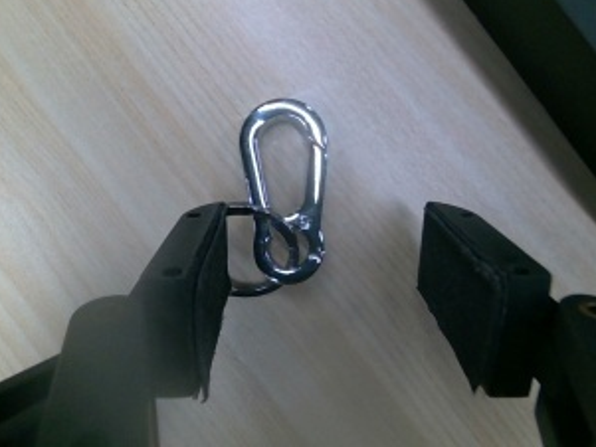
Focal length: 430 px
The length of the silver carabiner near 282,111 is about 2.0 inches.
A grasp on the silver carabiner near 282,111 requires a jaw opening of about 0.8 inches.
